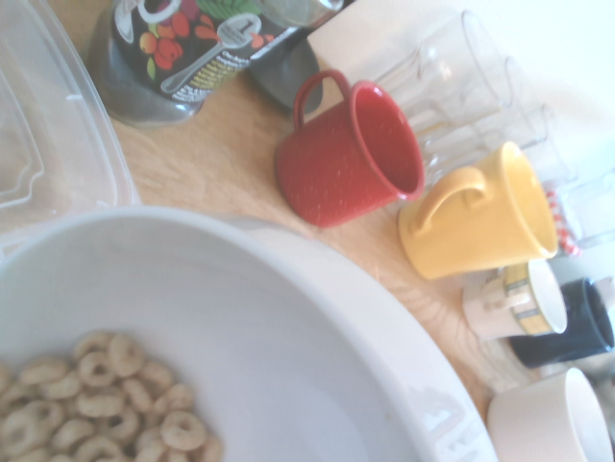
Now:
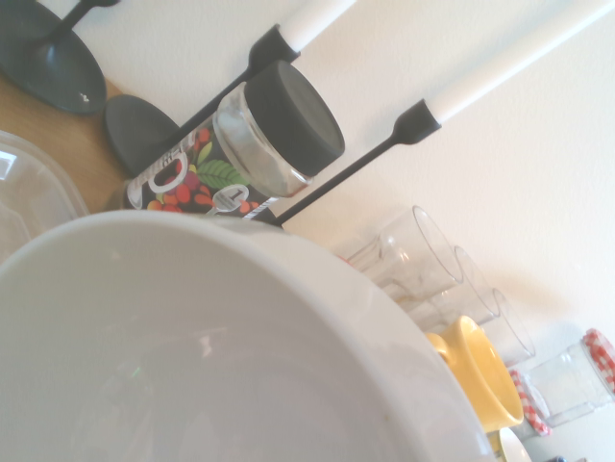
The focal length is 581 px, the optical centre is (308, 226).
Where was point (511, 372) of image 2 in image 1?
[548, 194]
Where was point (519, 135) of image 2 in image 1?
out of view
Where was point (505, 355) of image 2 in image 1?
[544, 175]
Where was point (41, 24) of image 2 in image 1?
out of view
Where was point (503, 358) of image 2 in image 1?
[542, 182]
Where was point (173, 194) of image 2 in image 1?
[169, 26]
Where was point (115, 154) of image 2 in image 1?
out of view
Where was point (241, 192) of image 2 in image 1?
[252, 23]
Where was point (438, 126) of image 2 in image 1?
out of view
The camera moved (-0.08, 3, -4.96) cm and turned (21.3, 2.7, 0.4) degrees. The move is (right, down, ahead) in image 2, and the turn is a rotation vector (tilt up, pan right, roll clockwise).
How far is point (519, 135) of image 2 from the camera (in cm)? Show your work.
Match in image 1: out of view, so can't triangulate
Depth by eye ≈ 52.6 cm
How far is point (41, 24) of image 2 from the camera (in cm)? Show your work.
Match in image 1: out of view, so can't triangulate
Depth by eye ≈ 44.8 cm
